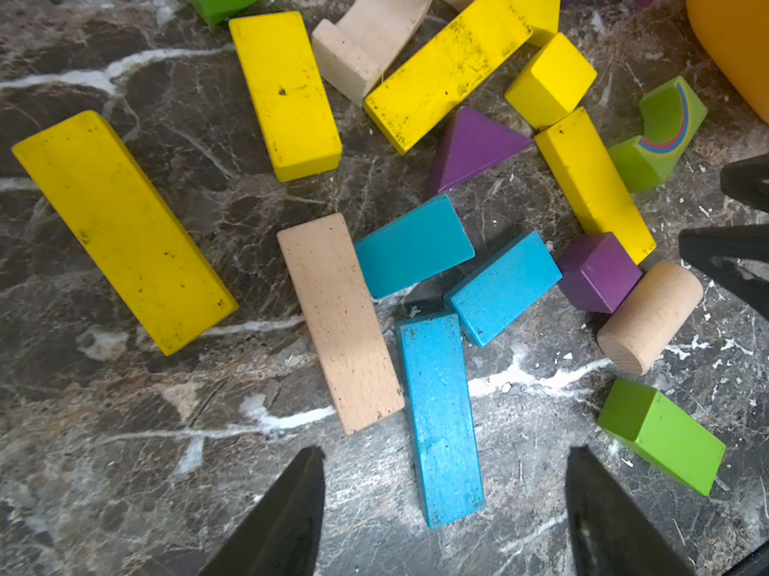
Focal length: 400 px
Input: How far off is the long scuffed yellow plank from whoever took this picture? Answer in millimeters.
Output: About 153 millimeters.
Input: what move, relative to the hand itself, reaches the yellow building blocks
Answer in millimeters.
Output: 2 millimeters to the right, 72 millimeters up, 147 millimeters forward.
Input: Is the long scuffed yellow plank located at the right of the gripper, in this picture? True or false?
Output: False.
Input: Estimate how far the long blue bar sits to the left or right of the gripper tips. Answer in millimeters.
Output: 3 millimeters to the left.
